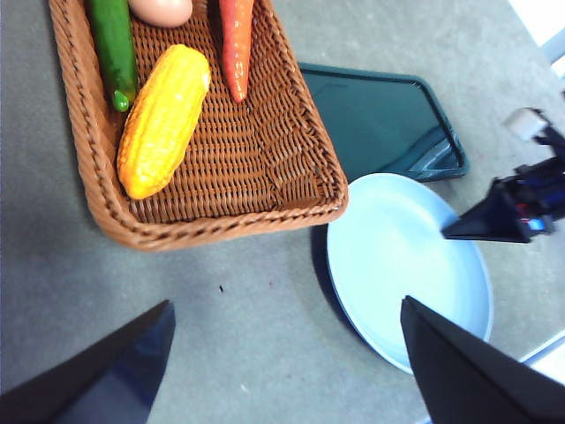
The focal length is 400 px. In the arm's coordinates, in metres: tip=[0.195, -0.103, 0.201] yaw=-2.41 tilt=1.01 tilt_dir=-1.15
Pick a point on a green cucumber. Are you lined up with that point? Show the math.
Green cucumber: pixel (113, 44)
Where the gripper would land if lowered straight down: (167, 399)
Error right in the picture ≈ -0.094 m
Error up in the picture ≈ 0.242 m
Picture right, in the arm's axes = (cos(yaw), sin(yaw)) = (cos(-2.41), sin(-2.41)) = (-0.744, -0.668)
Picture up, in the arm's axes = (-sin(yaw), cos(yaw)) = (0.668, -0.744)
Move = error right · picture right + error up · picture up = -0.094 · (-0.744, -0.668) + 0.242 · (0.668, -0.744) = (0.232, -0.117) m
New position = tip + move = (0.195, -0.103) + (0.232, -0.117) = (0.427, -0.220) m
Length of the move = √(0.232² + (-0.117)²) = 0.260 m
Lined up (within 0.02 m)? 0.260 ≥ 0.02, so no
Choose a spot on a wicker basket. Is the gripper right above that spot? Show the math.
Wicker basket: pixel (221, 230)
Where the gripper would land if lowered straight down: (167, 399)
Error right in the picture ≈ 0.004 m
Error up in the picture ≈ 0.092 m
Picture right, in the arm's axes = (cos(yaw), sin(yaw)) = (cos(-2.41), sin(-2.41)) = (-0.744, -0.668)
Picture up, in the arm's axes = (-sin(yaw), cos(yaw)) = (0.668, -0.744)
Move = error right · picture right + error up · picture up = 0.004 · (-0.744, -0.668) + 0.092 · (0.668, -0.744) = (0.058, -0.071) m
New position = tip + move = (0.195, -0.103) + (0.058, -0.071) = (0.253, -0.174) m
Length of the move = √(0.058² + (-0.071)²) = 0.092 m
Lined up (within 0.02 m)? 0.092 ≥ 0.02, so no
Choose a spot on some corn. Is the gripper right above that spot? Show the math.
Corn: pixel (163, 119)
Where the gripper would land if lowered straight down: (167, 399)
Error right in the picture ≈ -0.045 m
Error up in the picture ≈ 0.171 m
Picture right, in the arm's axes = (cos(yaw), sin(yaw)) = (cos(-2.41), sin(-2.41)) = (-0.744, -0.668)
Picture up, in the arm's axes = (-sin(yaw), cos(yaw)) = (0.668, -0.744)
Move = error right · picture right + error up · picture up = -0.045 · (-0.744, -0.668) + 0.171 · (0.668, -0.744) = (0.148, -0.097) m
New position = tip + move = (0.195, -0.103) + (0.148, -0.097) = (0.343, -0.200) m
Length of the move = √(0.148² + (-0.097)²) = 0.177 m
Lined up (within 0.02 m)? 0.177 ≥ 0.02, so no
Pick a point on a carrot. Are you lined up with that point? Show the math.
Carrot: pixel (237, 44)
Where the gripper would land if lowered straight down: (167, 399)
Error right in the picture ≈ 0.001 m
Error up in the picture ≈ 0.292 m
Picture right, in the arm's axes = (cos(yaw), sin(yaw)) = (cos(-2.41), sin(-2.41)) = (-0.744, -0.668)
Picture up, in the arm's axes = (-sin(yaw), cos(yaw)) = (0.668, -0.744)
Move = error right · picture right + error up · picture up = 0.001 · (-0.744, -0.668) + 0.292 · (0.668, -0.744) = (0.194, -0.218) m
New position = tip + move = (0.195, -0.103) + (0.194, -0.218) = (0.389, -0.321) m
Length of the move = √(0.194² + (-0.218)²) = 0.292 m
Lined up (within 0.02 m)? 0.292 ≥ 0.02, so no
